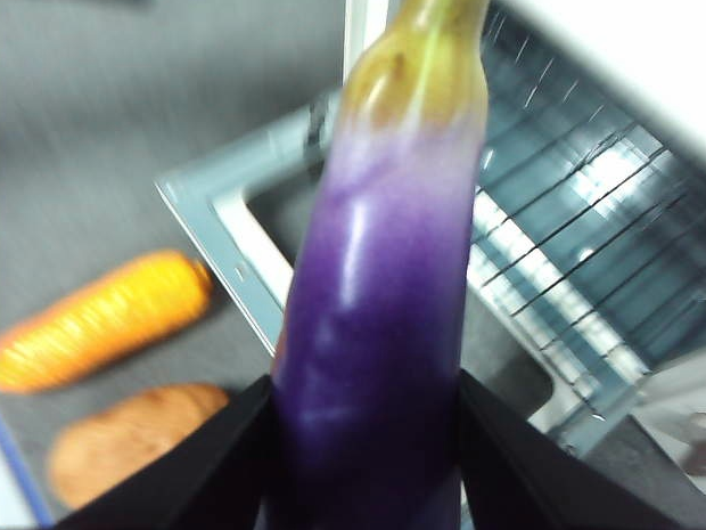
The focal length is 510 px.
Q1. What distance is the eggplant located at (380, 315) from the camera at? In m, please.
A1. 0.096 m.

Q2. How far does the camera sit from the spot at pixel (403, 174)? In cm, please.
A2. 9.9 cm.

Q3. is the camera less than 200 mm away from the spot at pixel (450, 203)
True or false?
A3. True.

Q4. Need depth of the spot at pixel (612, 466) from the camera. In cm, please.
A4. 32.5 cm.

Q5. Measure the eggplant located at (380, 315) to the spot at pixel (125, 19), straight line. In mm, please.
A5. 483 mm.

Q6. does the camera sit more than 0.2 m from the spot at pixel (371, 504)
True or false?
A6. False.

